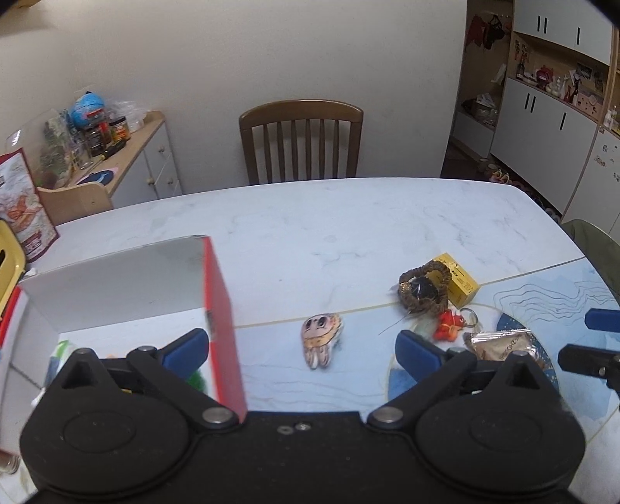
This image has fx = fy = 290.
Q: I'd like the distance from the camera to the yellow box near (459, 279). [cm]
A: Roughly 32.8 cm from the viewpoint.
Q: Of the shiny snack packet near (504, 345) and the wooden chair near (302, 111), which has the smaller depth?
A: Should be the shiny snack packet.
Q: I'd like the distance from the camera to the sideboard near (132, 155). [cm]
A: Roughly 64.9 cm.
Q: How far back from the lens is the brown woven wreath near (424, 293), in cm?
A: Approximately 31.8 cm.
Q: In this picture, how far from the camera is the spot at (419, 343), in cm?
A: 11.6 cm.
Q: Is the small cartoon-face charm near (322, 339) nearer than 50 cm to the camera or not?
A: Yes.
